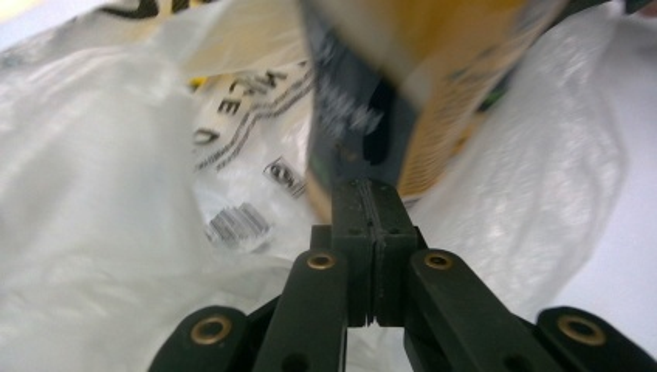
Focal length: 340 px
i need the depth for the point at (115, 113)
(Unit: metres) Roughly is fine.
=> 0.17
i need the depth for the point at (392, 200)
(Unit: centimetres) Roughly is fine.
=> 9
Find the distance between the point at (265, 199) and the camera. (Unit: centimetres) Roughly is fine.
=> 15
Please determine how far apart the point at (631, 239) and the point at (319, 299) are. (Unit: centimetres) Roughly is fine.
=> 17
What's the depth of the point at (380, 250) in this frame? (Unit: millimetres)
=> 77
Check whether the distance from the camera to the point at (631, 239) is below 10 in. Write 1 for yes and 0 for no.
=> 1
